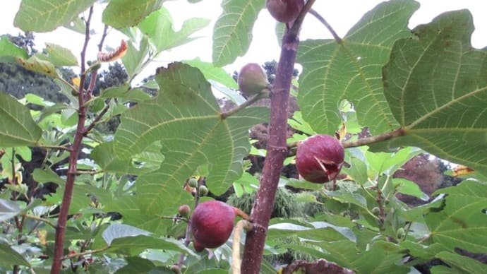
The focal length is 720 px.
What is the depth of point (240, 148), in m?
0.841
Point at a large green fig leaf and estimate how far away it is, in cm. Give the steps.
Location: (184, 136)
Endpoints: (137, 197), (217, 102)
Apparent span = √((217 − 137)² + (197 − 102)²) = 124 px
Physical span ≈ 13.9 cm
Depth = focal length × physical span / apparent span = 720 × 13.9 / 124 = 80.7 cm
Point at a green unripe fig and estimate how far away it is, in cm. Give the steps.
Location: (252, 79)
Endpoints: (248, 97), (255, 63)
Apparent span = √((255 − 248)² + (97 − 63)²) = 35 px
Physical span ≈ 3.5 cm
Depth = focal length × physical span / apparent span = 720 × 3.5 / 35 = 72.0 cm
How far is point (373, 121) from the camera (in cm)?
84.6
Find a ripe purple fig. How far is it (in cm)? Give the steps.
Location: (320, 158)
Endpoints: (301, 176), (339, 140)
Apparent span = √((339 − 301)² + (176 − 140)²) = 52 px
Physical span ≈ 4.6 cm
Depth = focal length × physical span / apparent span = 720 × 4.6 / 52 = 63.7 cm
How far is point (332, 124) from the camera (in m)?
0.876
